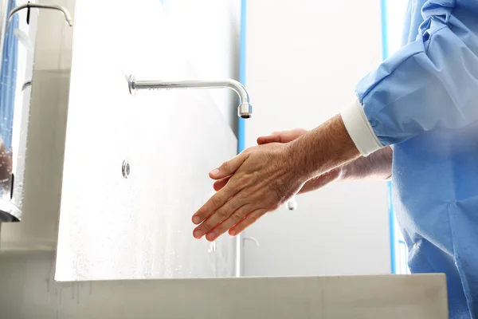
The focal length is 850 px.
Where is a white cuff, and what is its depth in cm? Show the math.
Location: (360, 129)
Edge pixels: (349, 106), (372, 152)
Span in the image = sqrt((372 - 349)**2 + (152 - 106)**2) = 51 px
Real span ~ 7.5 cm
Depth = focal length * real span / span in the image = 850 * 7.5 / 51 = 125.0 cm
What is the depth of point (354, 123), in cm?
122.8
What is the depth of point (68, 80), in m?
1.204
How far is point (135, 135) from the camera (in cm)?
147.5
